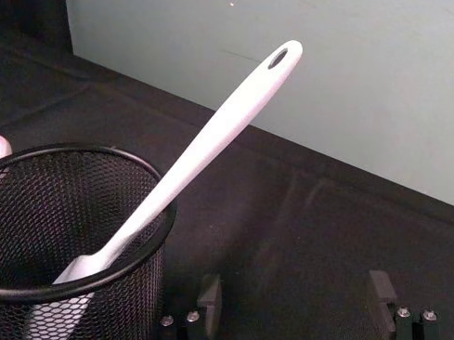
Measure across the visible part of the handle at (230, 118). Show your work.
Physical size ≈ 12.4 cm
Endpoints: (106, 257), (299, 42)
Apparent size = √((299 - 106)² + (257 - 42)²) = 289 px
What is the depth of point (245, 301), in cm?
25.4
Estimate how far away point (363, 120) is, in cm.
69.8
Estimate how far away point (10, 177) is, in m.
0.170
